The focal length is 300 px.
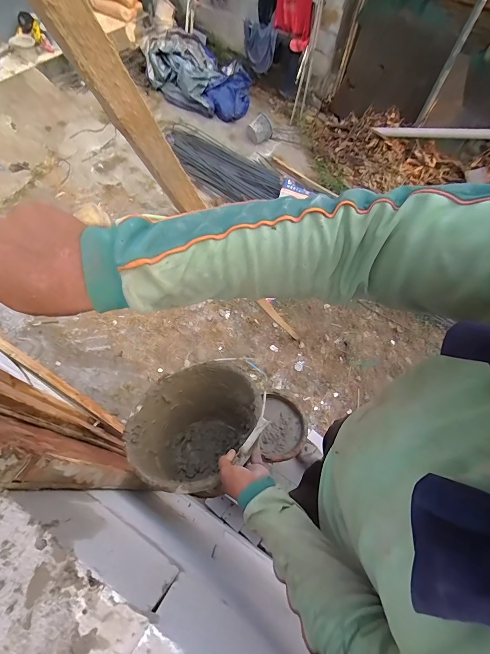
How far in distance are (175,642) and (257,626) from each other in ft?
0.752

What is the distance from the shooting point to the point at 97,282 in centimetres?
25.6

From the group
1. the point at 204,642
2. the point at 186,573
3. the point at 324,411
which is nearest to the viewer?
the point at 204,642

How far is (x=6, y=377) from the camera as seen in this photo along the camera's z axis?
0.827 metres

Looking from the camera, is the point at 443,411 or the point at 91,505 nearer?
the point at 443,411

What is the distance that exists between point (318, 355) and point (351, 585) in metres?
2.213

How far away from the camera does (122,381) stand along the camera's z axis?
91.75 inches

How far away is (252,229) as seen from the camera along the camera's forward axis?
0.261m

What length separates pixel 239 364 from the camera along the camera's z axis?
2433 millimetres

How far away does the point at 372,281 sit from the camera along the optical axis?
10.79 inches

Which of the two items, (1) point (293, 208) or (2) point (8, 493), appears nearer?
(1) point (293, 208)

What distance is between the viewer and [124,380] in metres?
2.319

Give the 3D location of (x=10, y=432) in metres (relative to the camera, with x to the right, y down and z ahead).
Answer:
(-0.344, 0.155, 0.442)

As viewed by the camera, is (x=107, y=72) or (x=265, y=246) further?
(x=107, y=72)

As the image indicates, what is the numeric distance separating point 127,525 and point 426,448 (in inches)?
17.09

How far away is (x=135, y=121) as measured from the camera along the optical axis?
347 millimetres

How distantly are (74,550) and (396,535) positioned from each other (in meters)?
0.298

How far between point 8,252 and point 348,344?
102.73 inches

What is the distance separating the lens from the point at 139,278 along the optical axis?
0.819 feet

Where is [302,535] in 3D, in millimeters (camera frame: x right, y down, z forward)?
(81, 294, 413)

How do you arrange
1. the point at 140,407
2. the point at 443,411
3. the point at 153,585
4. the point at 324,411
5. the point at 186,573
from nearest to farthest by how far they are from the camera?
the point at 443,411 → the point at 153,585 → the point at 186,573 → the point at 140,407 → the point at 324,411

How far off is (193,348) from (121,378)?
0.589 meters

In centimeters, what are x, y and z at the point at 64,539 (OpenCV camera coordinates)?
(-17.9, 21.1, 29.4)
